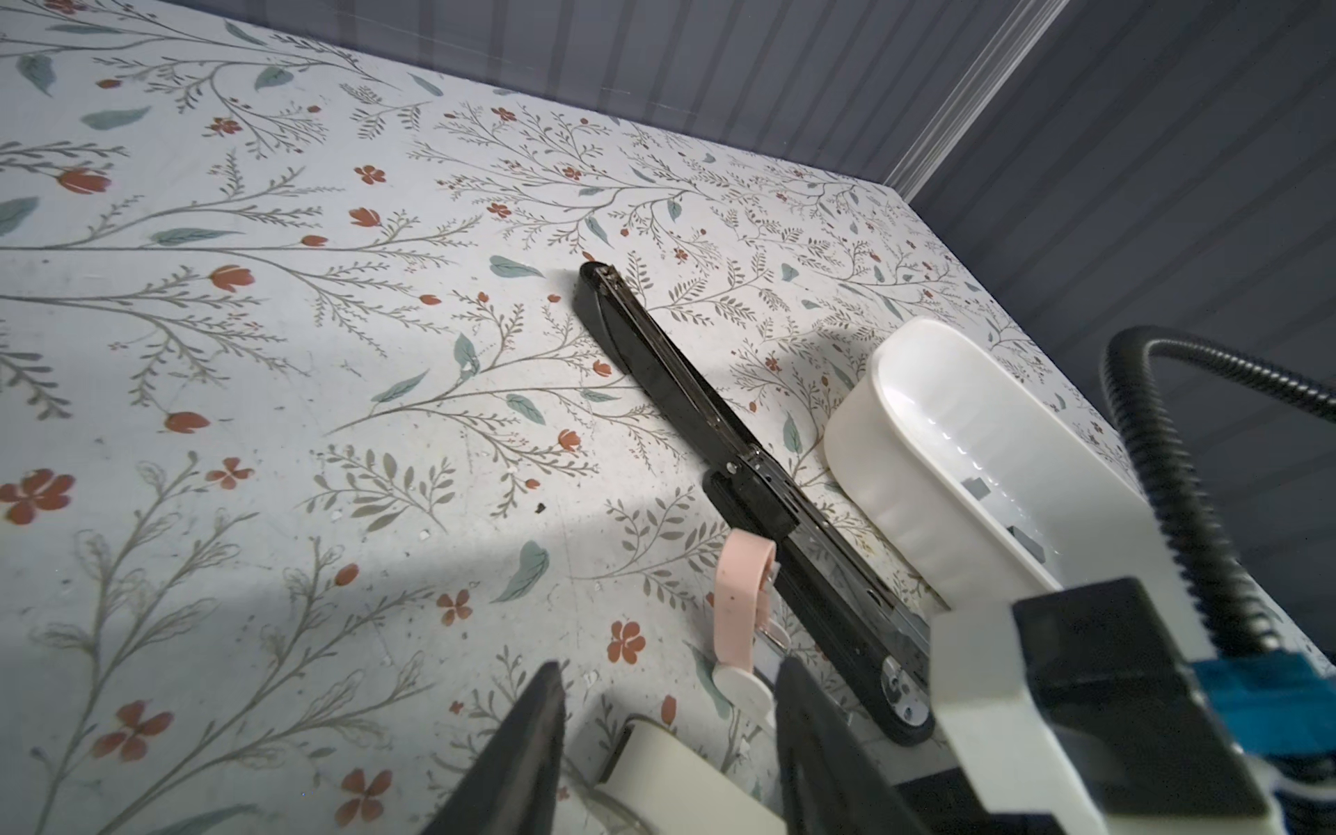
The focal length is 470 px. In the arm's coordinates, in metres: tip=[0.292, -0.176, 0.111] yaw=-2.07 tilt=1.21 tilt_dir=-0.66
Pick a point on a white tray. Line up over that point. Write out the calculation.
White tray: pixel (934, 424)
Where the gripper would land: (558, 759)
Offset right in the picture: about 0.272 m
Offset up in the picture: about 0.216 m
Picture right, in the arm's axes = (cos(yaw), sin(yaw)) = (cos(-2.07), sin(-2.07)) = (-0.479, -0.878)
Picture up, in the arm's axes = (-sin(yaw), cos(yaw)) = (0.878, -0.479)
Move = offset right * picture right + offset up * picture up = 0.272 * (-0.479, -0.878) + 0.216 * (0.878, -0.479) = (0.059, -0.342) m
New position = tip + move = (0.292, -0.176) + (0.059, -0.342) = (0.351, -0.518) m
Distance to move = sqrt(0.059^2 + (-0.342)^2) = 0.347 m
Lined up already (within 0.02 m)? 0.347 >= 0.02, so no
